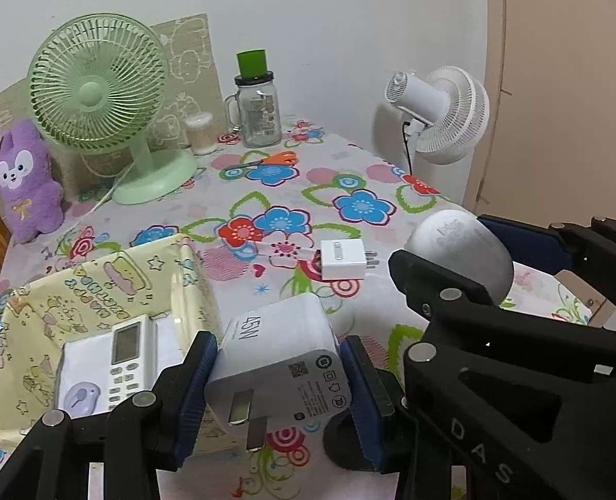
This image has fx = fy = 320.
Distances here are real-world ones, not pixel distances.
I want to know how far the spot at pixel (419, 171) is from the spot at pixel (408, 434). About 121.3 cm
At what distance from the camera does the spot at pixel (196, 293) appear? About 20.7 cm
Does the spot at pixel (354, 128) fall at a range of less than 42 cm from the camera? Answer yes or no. No
